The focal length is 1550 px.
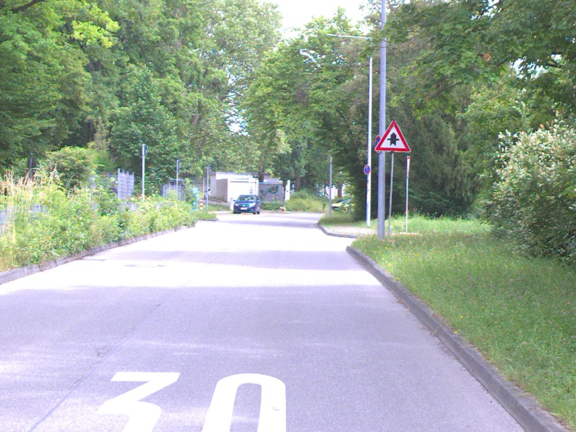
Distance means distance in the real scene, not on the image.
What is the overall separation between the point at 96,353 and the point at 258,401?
10.1ft

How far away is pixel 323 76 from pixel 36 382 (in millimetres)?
68056

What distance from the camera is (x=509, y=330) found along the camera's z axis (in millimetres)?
13038

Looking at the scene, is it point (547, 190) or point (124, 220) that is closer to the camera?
point (547, 190)

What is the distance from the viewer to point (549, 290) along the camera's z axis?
1674 cm

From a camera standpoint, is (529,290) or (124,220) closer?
(529,290)

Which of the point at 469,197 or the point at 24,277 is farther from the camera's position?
the point at 469,197

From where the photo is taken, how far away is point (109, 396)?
10.9 m

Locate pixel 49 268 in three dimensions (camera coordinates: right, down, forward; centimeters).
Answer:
(-384, 83, 2502)

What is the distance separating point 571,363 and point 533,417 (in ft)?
3.81

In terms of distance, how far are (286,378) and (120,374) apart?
135 cm

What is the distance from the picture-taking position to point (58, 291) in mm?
20434

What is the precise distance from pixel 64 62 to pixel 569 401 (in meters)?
43.0

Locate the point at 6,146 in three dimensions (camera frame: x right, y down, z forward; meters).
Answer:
(-9.78, -2.40, 54.12)

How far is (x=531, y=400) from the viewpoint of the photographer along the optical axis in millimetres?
9995

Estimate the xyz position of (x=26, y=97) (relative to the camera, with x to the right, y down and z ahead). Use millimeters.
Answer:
(-8686, -3933, 51806)

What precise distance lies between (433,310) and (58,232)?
37.2 ft

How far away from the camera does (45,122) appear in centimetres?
5226

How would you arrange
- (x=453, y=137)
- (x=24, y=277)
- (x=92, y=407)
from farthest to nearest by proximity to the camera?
(x=453, y=137) → (x=24, y=277) → (x=92, y=407)

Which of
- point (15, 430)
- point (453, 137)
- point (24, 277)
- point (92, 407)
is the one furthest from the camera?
point (453, 137)

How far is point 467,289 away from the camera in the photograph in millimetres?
17509

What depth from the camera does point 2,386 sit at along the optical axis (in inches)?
447

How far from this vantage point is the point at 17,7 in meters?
61.2
